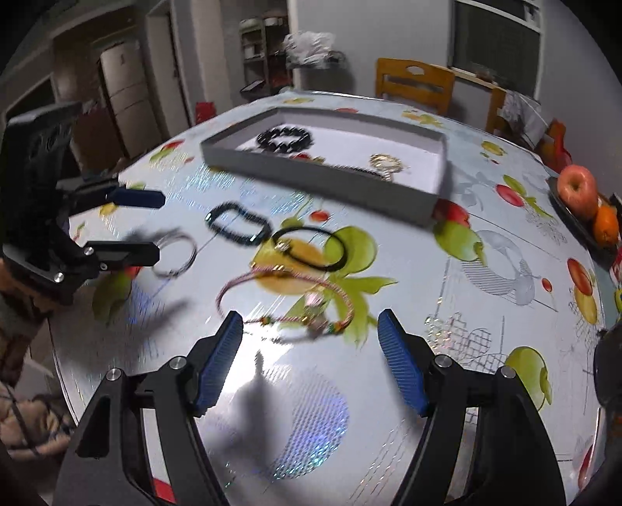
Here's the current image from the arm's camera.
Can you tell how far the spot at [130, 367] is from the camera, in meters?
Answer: 0.119
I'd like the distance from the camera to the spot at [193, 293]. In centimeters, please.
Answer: 16.1
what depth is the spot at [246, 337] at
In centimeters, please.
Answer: 13.9
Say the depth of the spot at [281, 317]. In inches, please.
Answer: 5.8
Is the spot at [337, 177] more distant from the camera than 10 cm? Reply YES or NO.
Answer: YES
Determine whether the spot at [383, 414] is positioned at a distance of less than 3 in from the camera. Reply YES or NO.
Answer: NO
